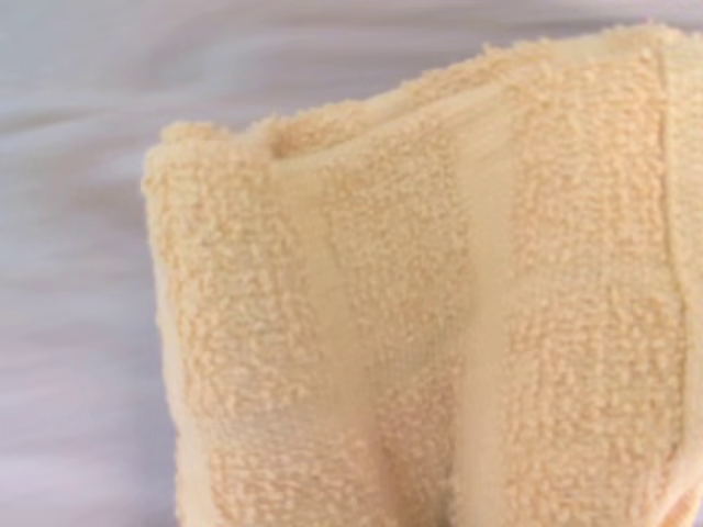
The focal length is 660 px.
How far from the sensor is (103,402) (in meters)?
0.154

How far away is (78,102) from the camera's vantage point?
0.159 m

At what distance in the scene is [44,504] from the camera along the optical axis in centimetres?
15.0

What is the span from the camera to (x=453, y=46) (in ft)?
0.544

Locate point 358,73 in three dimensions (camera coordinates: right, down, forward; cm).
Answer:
(-0.1, -4.8, 16.3)

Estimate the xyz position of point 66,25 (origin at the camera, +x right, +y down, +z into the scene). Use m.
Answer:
(-0.071, -0.058, 0.160)

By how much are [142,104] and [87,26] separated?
23 mm

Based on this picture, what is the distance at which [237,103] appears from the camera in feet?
0.529

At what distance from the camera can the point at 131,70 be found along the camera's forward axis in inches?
6.32

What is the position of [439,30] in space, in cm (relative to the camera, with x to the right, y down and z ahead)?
(2.0, -5.9, 16.6)

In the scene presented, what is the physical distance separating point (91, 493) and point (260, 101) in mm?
100

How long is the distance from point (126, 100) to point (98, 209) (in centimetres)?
2.7

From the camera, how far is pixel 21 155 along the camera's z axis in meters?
0.156

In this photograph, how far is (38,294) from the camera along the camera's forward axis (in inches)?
6.07

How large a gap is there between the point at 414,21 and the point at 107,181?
85mm

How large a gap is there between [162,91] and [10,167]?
39 mm

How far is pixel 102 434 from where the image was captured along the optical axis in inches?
6.02
